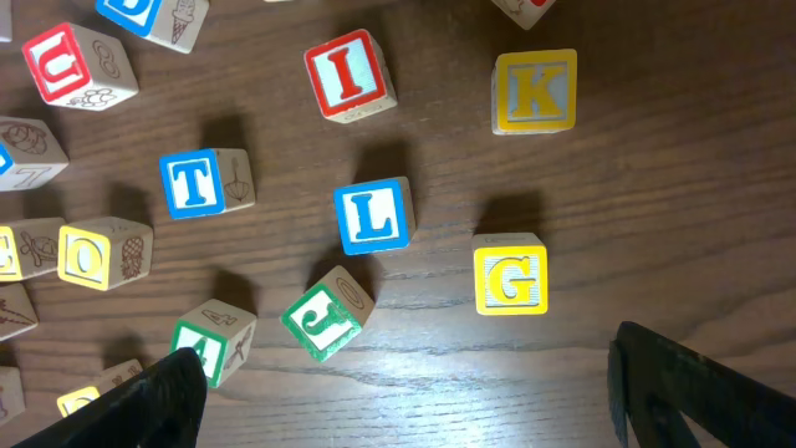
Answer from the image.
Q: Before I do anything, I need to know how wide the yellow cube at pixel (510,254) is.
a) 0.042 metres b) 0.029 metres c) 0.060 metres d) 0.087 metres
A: b)
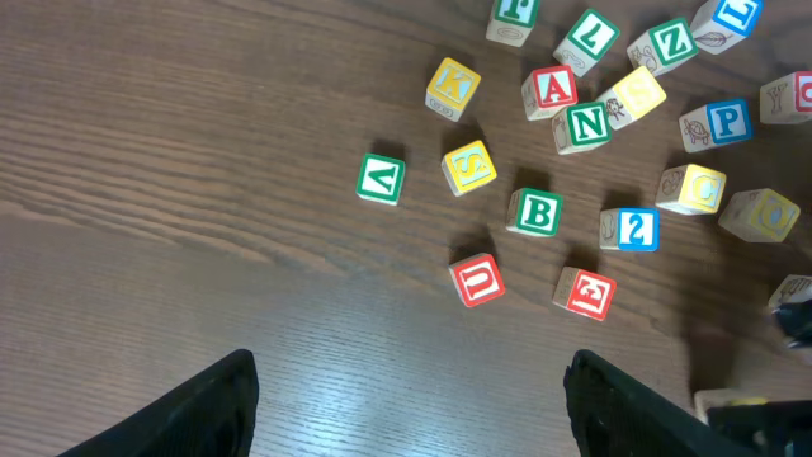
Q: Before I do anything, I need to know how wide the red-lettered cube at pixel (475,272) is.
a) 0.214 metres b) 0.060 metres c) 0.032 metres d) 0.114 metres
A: c)
